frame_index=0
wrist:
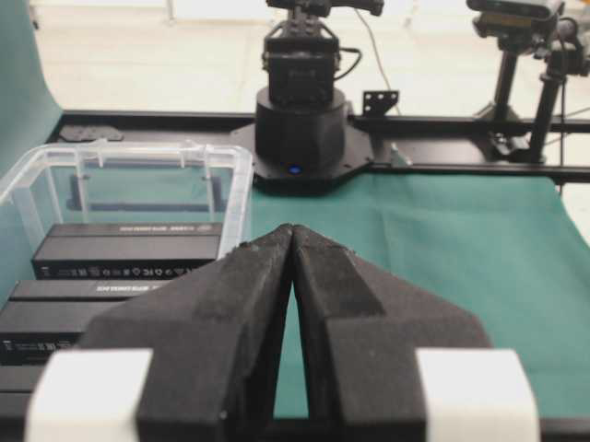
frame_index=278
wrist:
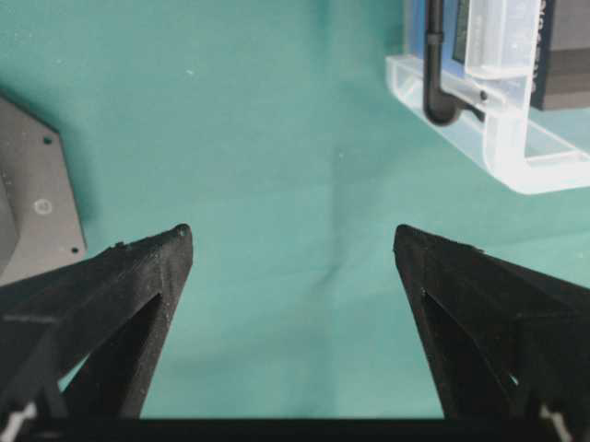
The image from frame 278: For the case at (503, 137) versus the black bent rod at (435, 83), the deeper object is the black bent rod.
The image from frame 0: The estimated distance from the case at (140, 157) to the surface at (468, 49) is 2.71 meters.
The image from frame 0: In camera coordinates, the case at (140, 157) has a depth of 0.52 meters.
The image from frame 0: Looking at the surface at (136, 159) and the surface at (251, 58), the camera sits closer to the surface at (136, 159).
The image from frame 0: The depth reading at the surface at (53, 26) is 3.20 meters.
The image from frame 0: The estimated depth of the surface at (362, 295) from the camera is 0.10 meters.
